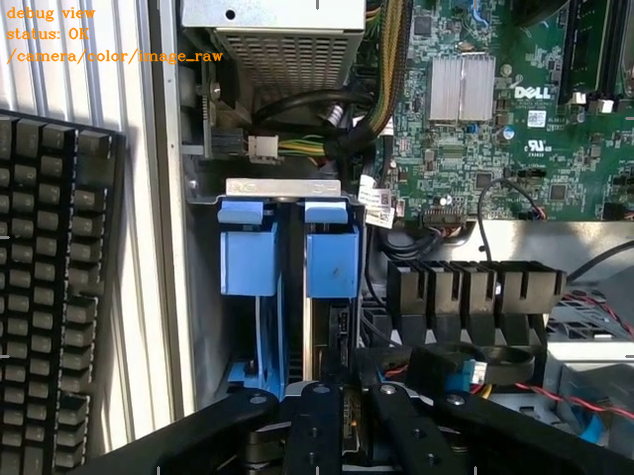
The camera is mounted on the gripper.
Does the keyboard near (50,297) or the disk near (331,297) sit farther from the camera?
keyboard
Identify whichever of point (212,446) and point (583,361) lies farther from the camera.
point (583,361)
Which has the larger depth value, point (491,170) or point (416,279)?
point (491,170)
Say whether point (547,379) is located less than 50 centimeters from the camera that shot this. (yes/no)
yes
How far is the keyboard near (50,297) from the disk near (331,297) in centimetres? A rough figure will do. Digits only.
24
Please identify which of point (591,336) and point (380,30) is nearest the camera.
point (380,30)
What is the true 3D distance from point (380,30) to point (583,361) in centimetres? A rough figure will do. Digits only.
22
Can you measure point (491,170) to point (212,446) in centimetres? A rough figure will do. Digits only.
27
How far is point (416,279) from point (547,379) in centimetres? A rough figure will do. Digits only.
10
